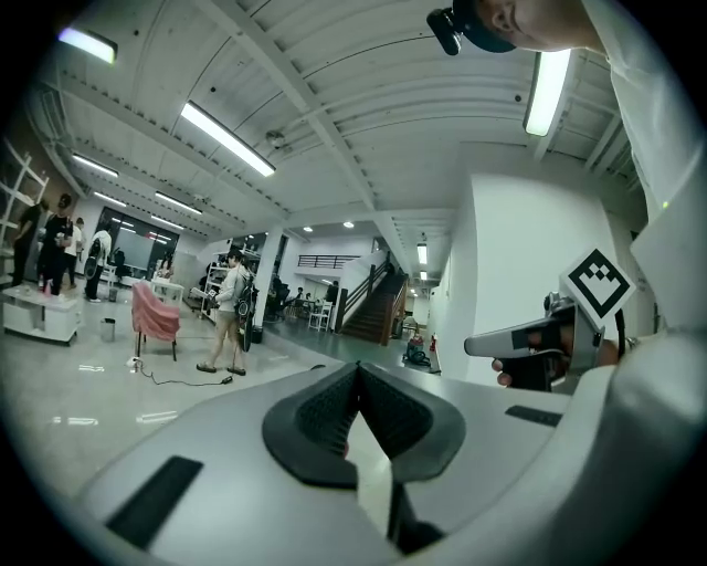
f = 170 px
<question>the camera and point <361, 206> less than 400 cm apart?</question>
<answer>yes</answer>
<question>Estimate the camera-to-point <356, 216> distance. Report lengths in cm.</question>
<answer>275 cm</answer>
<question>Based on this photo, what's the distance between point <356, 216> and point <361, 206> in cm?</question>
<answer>19 cm</answer>
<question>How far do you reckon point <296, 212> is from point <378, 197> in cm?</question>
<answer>186 cm</answer>
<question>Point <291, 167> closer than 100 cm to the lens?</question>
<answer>no</answer>
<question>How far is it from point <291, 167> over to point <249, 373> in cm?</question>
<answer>292 cm</answer>
